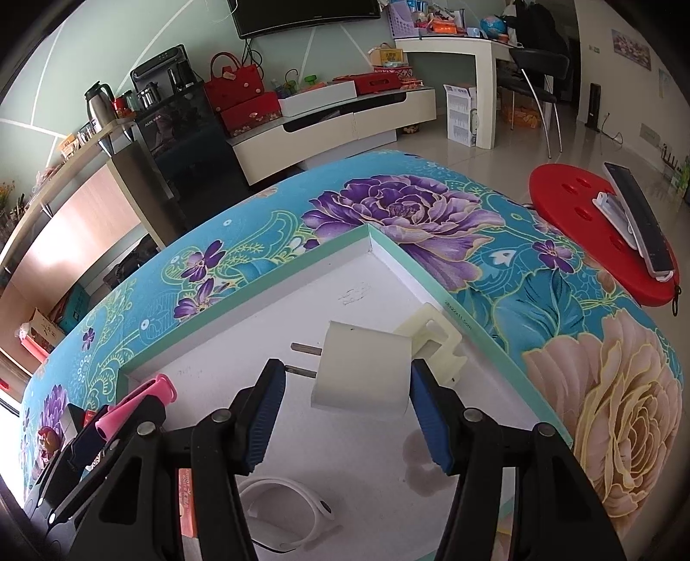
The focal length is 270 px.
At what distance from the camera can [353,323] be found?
20.2cm

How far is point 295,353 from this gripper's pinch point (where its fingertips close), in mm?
77

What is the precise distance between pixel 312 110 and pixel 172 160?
28.30 inches

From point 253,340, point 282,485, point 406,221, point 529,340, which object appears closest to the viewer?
point 282,485

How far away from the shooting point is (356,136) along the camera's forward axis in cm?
126.2

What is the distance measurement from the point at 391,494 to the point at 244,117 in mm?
1480

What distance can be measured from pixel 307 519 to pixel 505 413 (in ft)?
0.464

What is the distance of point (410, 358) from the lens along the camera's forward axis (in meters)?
0.115

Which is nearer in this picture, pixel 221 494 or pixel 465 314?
pixel 221 494

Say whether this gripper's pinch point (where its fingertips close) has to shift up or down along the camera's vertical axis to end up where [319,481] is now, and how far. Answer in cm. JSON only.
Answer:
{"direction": "down", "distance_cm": 7.8}

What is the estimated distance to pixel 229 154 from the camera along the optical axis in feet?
3.219

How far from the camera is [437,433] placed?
74 mm

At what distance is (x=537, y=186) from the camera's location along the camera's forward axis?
0.903 feet

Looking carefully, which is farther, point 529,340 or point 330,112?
point 330,112

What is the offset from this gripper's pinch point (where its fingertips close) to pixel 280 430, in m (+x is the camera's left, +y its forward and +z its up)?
(0.044, 0.031, -0.054)

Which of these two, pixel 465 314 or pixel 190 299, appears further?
pixel 190 299

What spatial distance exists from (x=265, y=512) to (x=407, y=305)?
0.605 ft

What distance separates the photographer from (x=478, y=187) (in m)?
0.284

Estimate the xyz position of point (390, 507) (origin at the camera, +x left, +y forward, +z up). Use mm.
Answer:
(-27, 117, -123)

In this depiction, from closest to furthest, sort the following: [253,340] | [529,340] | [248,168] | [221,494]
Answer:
[221,494], [529,340], [253,340], [248,168]

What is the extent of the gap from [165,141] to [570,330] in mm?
1295

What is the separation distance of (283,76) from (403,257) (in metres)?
1.570

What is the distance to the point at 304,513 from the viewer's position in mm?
122

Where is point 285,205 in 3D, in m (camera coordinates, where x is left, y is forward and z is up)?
(0.075, 0.324, 0.119)

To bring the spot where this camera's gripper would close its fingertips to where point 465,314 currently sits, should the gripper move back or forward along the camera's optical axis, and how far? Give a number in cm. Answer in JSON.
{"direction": "forward", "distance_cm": 2.5}

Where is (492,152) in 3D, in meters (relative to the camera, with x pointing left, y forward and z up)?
(-0.907, 1.254, 0.885)

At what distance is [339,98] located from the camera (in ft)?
3.667
